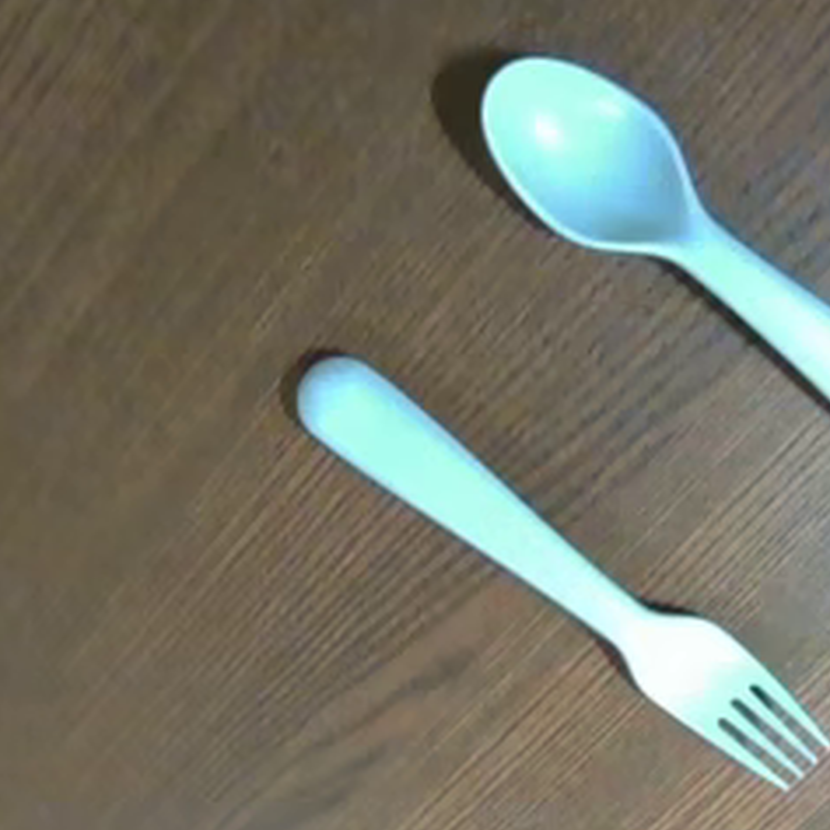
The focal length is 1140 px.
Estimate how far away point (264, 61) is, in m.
0.270
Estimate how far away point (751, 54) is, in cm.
25.9
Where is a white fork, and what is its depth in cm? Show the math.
Location: (691, 663)
Edges: (301, 378), (815, 760)
Size in the image = sqrt((815 - 301)^2 + (760 - 378)^2) = 640 px
Physical size: about 16.9 cm
Depth = focal length * physical size / size in the image = 1140 * 16.9 / 640 = 30.1 cm
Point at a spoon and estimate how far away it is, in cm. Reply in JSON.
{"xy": [583, 138], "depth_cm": 25.9}
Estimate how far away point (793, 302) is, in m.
0.265
